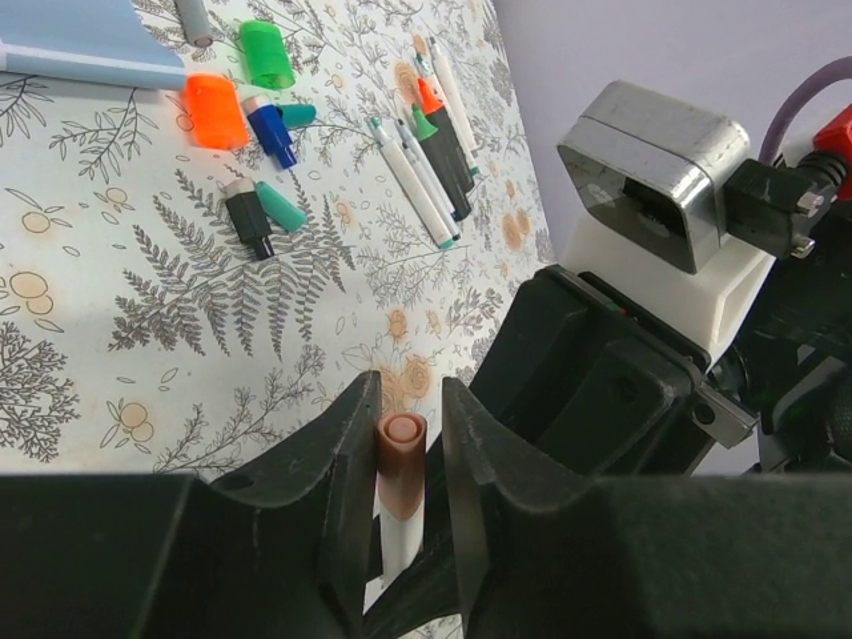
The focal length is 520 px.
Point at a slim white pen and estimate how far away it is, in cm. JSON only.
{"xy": [392, 152], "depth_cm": 37.3}
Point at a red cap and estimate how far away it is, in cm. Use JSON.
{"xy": [430, 100], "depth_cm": 42.4}
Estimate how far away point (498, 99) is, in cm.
57.8
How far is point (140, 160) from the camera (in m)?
0.226
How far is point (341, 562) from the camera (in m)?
0.081
